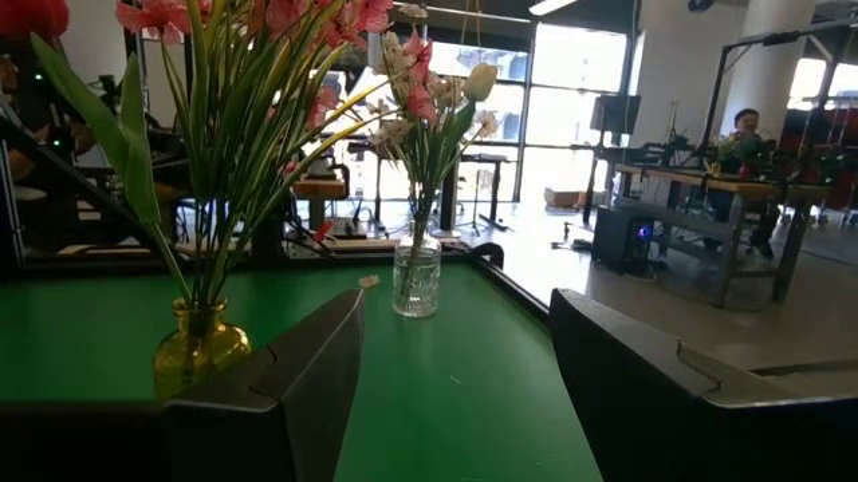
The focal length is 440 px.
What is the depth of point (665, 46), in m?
4.72
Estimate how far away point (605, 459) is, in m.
0.08
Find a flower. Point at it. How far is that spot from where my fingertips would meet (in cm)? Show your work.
Where the fingertips would meet: pixel (469, 310), depth: about 10.9 cm
Flower: pixel (484, 74), depth: about 49.3 cm
Forward = object depth - fingertip depth = 49.3 - 10.9 = 38.4 cm
Right of the fingertips: about 5.5 cm
Down from the fingertips: about -20.3 cm
Total distance = sqrt(forward^2 + right^2 + down^2) = sqrt(38.4^2 + 5.5^2 + (-20.3)^2) = 43.8 cm
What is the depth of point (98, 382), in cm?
40.5
